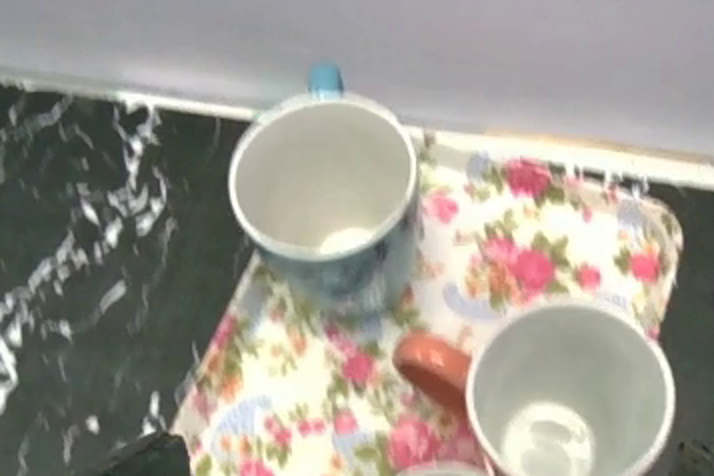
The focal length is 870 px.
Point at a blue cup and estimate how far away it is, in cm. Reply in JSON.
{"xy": [323, 181], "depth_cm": 42.7}
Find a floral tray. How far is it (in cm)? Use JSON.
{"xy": [307, 423], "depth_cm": 44.3}
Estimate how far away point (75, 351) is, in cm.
46.2
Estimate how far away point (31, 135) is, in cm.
50.9
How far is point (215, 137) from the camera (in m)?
0.507
